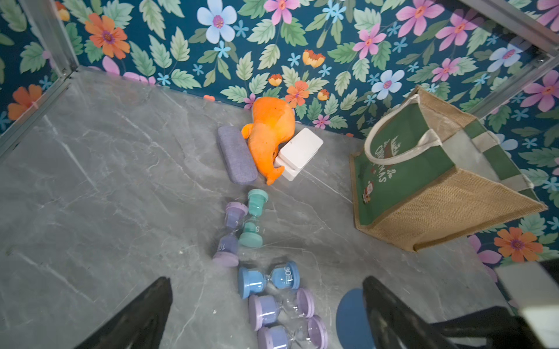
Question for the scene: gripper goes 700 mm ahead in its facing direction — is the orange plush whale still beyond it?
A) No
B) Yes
A
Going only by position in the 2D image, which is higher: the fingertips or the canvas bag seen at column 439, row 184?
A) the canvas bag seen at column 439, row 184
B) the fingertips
A
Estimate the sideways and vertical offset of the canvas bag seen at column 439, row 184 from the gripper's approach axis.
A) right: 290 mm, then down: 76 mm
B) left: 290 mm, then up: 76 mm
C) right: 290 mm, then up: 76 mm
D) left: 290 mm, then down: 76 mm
A
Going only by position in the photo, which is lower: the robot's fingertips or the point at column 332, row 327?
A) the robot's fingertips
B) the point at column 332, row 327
B
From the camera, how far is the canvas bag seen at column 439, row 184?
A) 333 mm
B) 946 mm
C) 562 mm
A
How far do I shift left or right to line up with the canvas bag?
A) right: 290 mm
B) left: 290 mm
A
